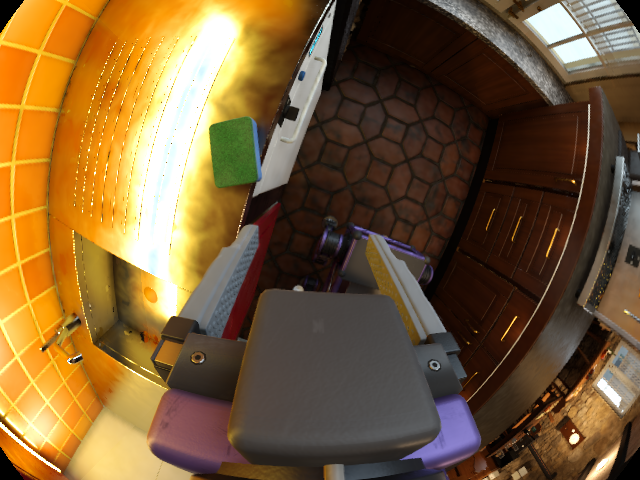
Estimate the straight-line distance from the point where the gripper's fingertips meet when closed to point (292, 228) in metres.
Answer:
1.20

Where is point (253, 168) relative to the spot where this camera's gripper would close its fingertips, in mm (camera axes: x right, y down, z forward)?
(-85, -96, 121)

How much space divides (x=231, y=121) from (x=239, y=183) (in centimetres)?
8.9

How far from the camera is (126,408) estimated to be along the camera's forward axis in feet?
1.74

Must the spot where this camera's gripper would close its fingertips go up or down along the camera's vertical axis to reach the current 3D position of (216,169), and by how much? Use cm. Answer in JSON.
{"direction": "up", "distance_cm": 9.8}

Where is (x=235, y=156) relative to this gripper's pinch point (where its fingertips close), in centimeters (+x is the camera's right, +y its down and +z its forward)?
(-11.0, -11.3, 11.5)

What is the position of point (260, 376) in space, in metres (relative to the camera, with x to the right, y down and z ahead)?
(-0.009, 0.020, 0.029)

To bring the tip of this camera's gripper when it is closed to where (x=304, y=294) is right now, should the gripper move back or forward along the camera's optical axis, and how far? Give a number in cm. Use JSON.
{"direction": "back", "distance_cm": 12.0}

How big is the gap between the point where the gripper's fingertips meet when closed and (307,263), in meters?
1.26

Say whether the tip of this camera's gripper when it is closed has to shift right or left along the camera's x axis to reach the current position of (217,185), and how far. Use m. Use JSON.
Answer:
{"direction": "left", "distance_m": 0.139}

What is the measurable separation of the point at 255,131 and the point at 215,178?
3.43 inches

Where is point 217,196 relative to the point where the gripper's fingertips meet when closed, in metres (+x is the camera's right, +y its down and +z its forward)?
(-0.155, -0.068, 0.160)

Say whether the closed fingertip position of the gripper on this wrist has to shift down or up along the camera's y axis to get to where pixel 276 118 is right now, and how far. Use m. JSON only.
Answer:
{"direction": "up", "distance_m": 0.183}

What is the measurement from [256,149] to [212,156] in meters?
0.06

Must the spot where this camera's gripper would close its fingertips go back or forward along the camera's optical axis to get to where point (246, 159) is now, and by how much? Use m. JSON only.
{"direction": "forward", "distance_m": 0.117}

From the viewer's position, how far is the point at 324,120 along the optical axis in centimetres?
118.1

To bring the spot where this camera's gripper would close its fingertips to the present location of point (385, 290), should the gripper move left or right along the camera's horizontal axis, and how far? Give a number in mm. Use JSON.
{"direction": "right", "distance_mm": 41}

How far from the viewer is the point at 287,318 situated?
0.04 m

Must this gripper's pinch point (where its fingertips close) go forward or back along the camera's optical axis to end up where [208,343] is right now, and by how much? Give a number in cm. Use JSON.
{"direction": "back", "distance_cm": 11.3}

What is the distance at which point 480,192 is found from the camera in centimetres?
113.3
